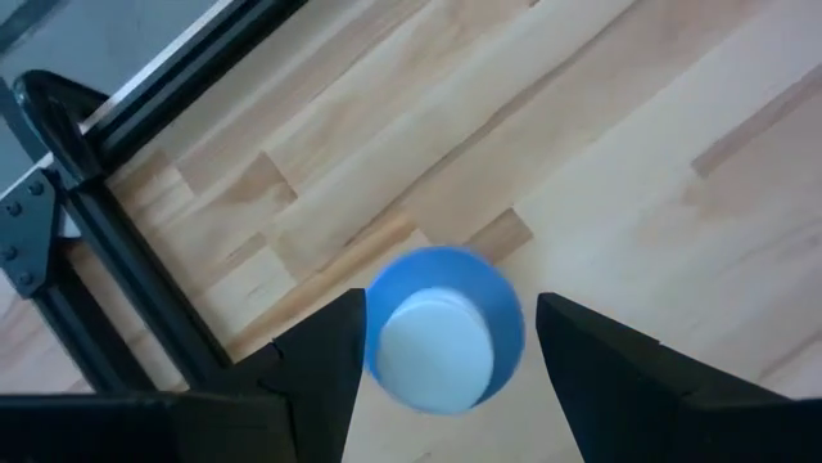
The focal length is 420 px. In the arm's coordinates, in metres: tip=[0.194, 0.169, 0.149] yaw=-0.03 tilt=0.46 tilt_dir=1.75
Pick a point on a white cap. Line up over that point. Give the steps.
White cap: at (442, 337)
Going straight down, the gripper lands at: (453, 308)
Offset right in the picture: about -0.002 m
Offset up in the picture: about -0.005 m
Picture right, in the arm's axes = (cos(yaw), sin(yaw)) = (cos(-0.03), sin(-0.03)) = (1.000, -0.030)
Picture up, in the arm's axes = (-sin(yaw), cos(yaw)) = (0.030, 1.000)
Move = offset right * picture right + offset up * picture up = -0.002 * (1.000, -0.030) + (-0.005) * (0.030, 1.000) = (-0.002, -0.005) m
Target = tip + move = (0.194, 0.169) + (-0.002, -0.005) = (0.192, 0.164) m
Distance to move = sqrt((-0.002)^2 + (-0.005)^2) = 0.005 m
Lined up to begin with (within 0.02 m)? 0.005 < 0.02, so yes
